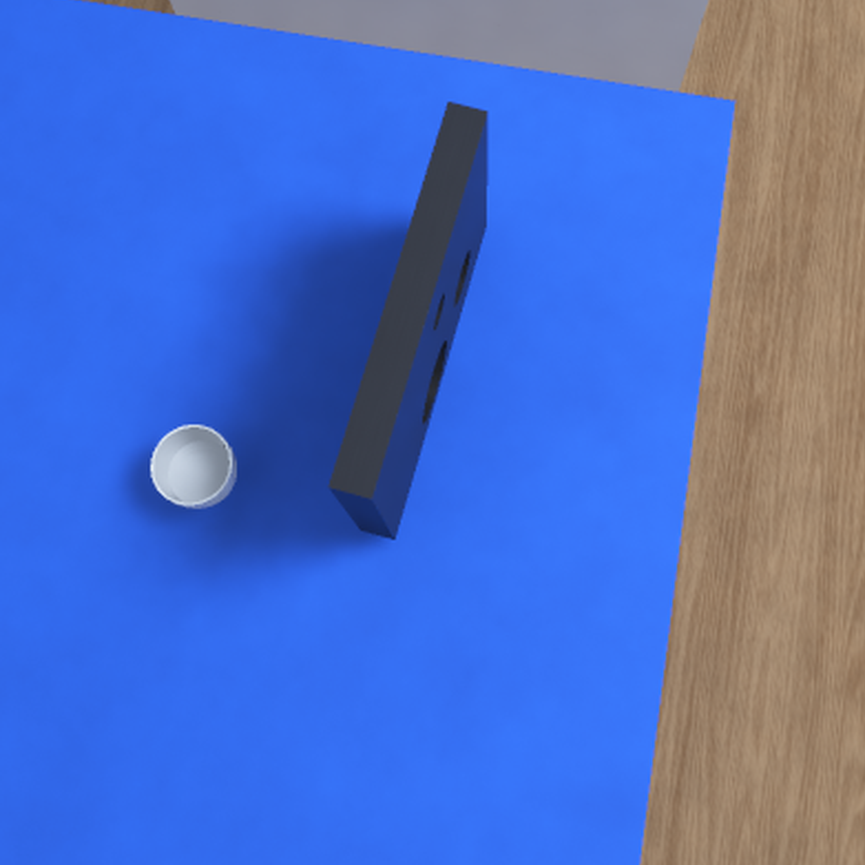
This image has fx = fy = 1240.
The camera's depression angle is 78 degrees.
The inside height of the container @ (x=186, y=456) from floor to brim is 2.7 centimetres.
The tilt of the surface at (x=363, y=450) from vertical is 90 degrees.
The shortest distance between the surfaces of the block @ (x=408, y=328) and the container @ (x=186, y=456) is 7.7 centimetres.
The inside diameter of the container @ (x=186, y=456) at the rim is 4.3 centimetres.
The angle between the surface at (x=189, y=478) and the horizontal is 0 degrees.
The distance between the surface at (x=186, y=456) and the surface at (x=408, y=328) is 21.2 centimetres.
